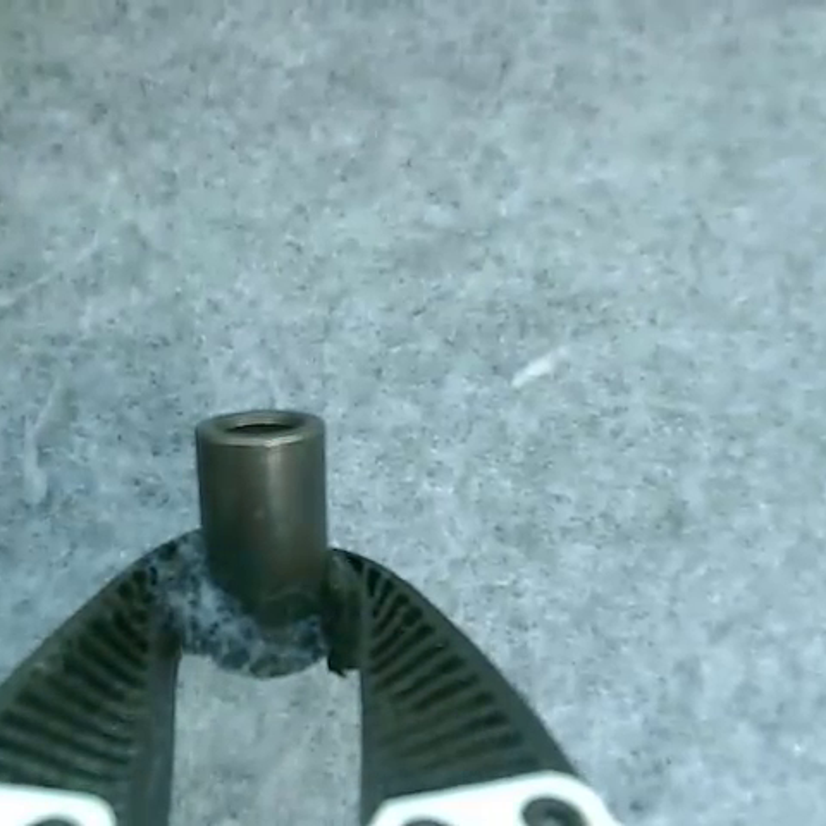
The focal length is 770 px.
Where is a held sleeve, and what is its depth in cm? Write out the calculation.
Pixel: (257, 493)
Opposite edges: (201, 521), (326, 514)
Size in the image = √((326 − 201)² + (521 − 514)²) = 125 px
Actual size ≈ 1.7 cm
Depth = focal length × actual size ÷ size in the image = 770 × 1.7 ÷ 125 = 10.5 cm
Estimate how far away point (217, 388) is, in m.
0.16
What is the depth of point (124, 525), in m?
0.15
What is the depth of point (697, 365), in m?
0.16
